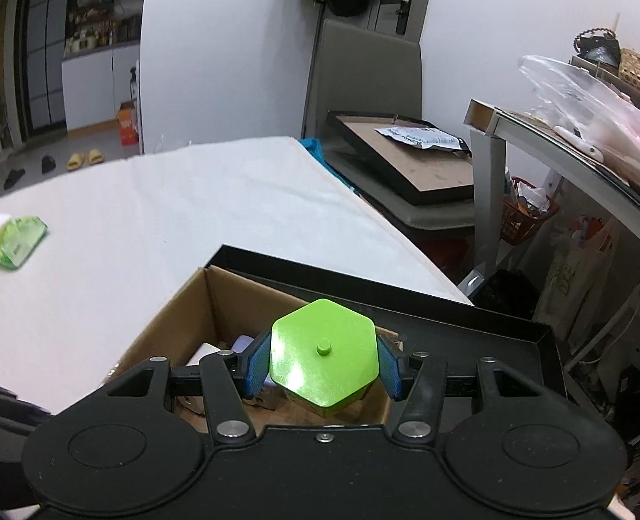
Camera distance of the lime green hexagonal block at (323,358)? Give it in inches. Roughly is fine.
Approximately 5 in.
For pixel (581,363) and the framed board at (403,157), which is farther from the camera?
The framed board at (403,157) is more distant.
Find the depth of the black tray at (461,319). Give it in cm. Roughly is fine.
I'd say 31 cm.
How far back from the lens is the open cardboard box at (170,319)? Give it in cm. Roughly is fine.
It's roughly 18 cm from the lens.
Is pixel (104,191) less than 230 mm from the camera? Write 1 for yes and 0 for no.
0
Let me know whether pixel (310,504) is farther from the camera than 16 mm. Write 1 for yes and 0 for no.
1
